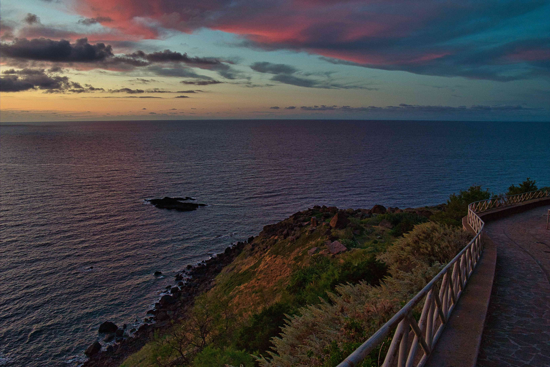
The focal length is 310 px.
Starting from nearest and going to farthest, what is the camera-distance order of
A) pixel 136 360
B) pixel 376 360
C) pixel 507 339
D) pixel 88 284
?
1. pixel 376 360
2. pixel 507 339
3. pixel 136 360
4. pixel 88 284

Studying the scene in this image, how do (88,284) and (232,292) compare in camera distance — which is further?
(88,284)

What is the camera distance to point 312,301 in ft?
45.9

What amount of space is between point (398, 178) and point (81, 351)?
69638 mm

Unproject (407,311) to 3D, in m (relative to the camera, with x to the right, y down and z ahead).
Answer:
(2.08, 2.01, 4.89)

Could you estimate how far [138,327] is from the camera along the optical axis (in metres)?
26.6

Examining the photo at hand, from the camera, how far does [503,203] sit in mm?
27062

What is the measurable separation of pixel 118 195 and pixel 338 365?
65.4m

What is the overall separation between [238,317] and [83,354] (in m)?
13.9

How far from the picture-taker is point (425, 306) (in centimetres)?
600

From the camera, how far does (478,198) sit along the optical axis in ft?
101

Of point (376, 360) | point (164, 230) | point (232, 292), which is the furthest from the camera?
point (164, 230)

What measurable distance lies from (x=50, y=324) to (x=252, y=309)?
1962 centimetres

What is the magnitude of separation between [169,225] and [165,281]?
15.2 metres

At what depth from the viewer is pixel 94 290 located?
3150 cm

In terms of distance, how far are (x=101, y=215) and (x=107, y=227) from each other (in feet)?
17.0

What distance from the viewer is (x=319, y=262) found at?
20781 mm

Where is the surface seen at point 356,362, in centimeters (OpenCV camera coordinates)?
(96, 211, 367)

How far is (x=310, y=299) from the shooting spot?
46.8 feet

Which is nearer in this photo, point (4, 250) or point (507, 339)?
point (507, 339)

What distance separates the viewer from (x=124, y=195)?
60.7 metres

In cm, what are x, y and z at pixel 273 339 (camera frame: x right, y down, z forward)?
(-6, 538, 1071)
